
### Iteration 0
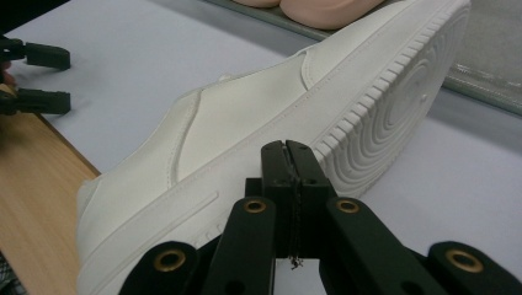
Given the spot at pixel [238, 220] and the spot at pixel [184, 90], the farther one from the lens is the spot at pixel [184, 90].

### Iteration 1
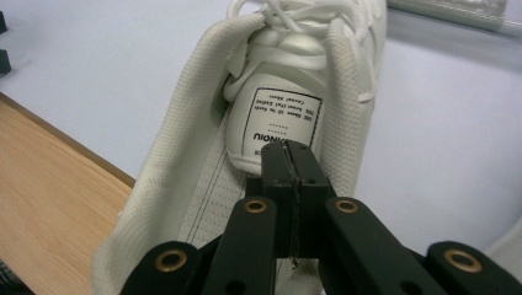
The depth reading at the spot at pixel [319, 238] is 7.7 cm.
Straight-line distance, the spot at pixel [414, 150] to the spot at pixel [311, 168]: 13.0 cm.
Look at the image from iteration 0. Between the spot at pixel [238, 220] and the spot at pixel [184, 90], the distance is 24.2 cm.
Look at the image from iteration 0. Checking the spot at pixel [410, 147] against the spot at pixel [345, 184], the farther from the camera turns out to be the spot at pixel [410, 147].
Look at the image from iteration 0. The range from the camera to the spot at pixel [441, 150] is 21.4 cm.
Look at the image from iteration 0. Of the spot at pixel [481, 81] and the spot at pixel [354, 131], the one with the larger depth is the spot at pixel [481, 81].
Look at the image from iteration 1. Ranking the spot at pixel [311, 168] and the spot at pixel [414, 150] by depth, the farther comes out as the spot at pixel [414, 150].
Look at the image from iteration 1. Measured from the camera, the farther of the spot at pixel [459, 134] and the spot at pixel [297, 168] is the spot at pixel [459, 134].
